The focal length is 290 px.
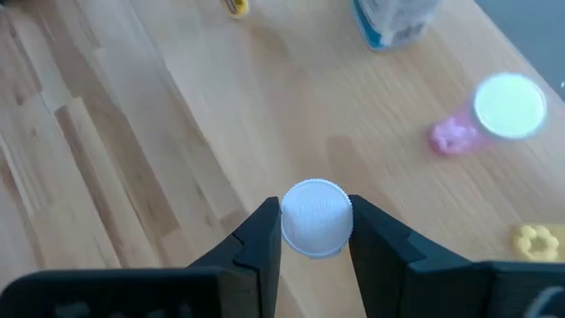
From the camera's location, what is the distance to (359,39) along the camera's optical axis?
19.3cm

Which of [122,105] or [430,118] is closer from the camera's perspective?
[430,118]

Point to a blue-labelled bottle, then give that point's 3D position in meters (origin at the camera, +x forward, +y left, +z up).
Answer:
[395, 20], at (0.154, -0.058, 0.075)

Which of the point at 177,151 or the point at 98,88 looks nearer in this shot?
the point at 177,151

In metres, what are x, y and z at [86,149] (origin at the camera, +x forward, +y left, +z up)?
(0.373, 0.265, 0.013)

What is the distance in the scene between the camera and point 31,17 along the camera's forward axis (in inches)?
16.46

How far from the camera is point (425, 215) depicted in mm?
169

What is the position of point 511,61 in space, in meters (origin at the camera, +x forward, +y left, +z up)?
(0.177, -0.139, 0.061)

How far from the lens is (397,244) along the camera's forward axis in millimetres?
68

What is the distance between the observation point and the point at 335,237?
9.5 centimetres

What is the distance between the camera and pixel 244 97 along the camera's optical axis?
0.195 m

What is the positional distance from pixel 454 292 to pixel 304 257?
0.136 metres

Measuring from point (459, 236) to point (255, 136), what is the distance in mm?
137

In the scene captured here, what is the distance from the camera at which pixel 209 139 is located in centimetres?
19.3

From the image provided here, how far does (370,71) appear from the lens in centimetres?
18.8

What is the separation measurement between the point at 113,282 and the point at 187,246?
0.329 meters

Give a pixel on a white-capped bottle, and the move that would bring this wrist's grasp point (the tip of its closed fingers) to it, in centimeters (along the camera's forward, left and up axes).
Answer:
[315,216], offset (-1.3, 0.1, -0.1)

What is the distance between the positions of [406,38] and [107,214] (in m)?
0.378
